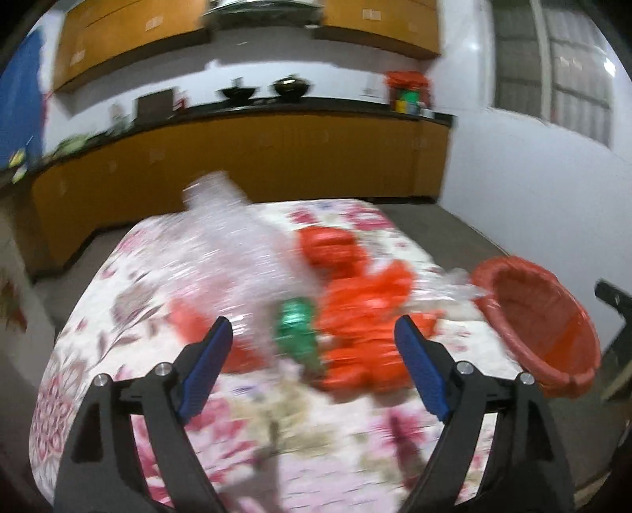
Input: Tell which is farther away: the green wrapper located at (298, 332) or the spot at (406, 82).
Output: The spot at (406, 82).
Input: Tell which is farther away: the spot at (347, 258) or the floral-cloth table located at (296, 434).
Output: The spot at (347, 258).
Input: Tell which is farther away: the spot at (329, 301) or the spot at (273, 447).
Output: The spot at (329, 301).
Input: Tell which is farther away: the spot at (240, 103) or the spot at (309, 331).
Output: The spot at (240, 103).
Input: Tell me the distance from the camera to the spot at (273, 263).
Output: 21.7 cm.
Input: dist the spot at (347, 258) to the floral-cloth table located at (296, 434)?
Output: 16.6 cm.
